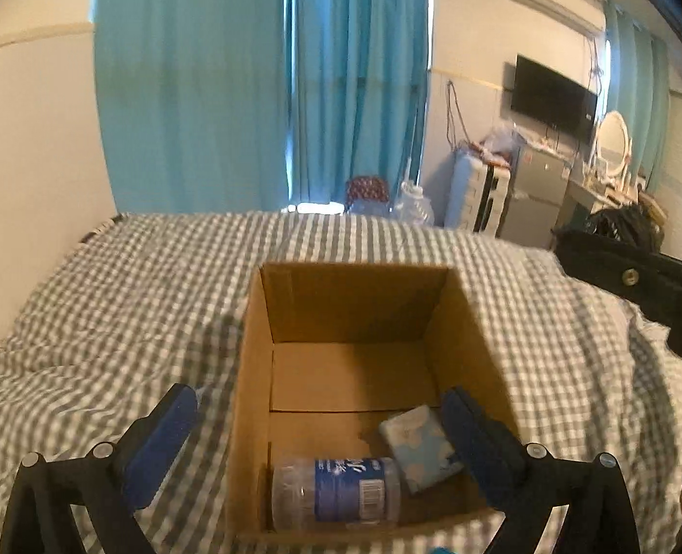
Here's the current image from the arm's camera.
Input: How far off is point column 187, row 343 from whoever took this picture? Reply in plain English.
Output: 282 millimeters.
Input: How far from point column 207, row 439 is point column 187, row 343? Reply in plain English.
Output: Straight line: 109 millimeters.
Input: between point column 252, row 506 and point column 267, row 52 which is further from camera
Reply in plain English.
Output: Farther: point column 267, row 52
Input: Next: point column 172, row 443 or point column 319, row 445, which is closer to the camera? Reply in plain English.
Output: Should be point column 172, row 443.
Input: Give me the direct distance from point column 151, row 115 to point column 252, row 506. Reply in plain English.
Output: It's about 943 millimeters.
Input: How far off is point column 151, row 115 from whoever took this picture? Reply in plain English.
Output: About 652 millimeters from the camera.
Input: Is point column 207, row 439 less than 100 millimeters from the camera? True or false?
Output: false
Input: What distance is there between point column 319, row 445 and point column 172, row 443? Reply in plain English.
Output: Estimated: 193 millimeters.
